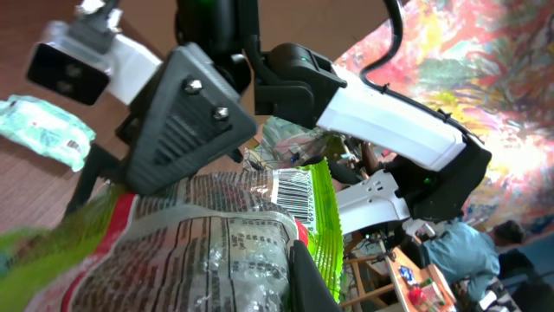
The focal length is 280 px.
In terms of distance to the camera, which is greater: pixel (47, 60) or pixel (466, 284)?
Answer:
Pixel (466, 284)
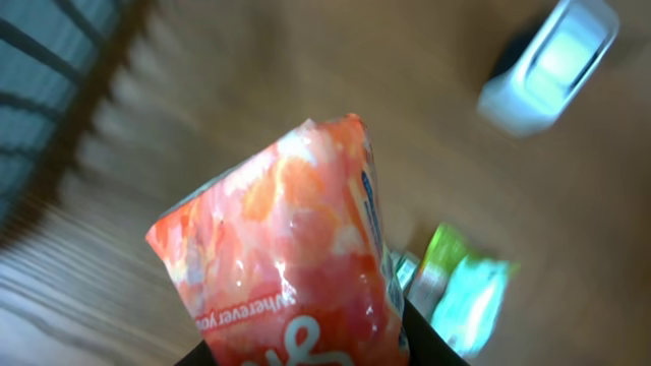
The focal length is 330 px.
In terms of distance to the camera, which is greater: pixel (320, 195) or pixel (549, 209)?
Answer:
Pixel (549, 209)
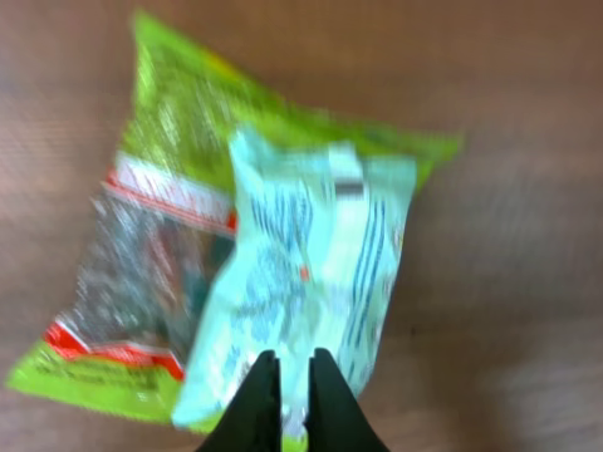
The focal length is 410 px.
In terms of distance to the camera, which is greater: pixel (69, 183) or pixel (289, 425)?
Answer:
Pixel (69, 183)
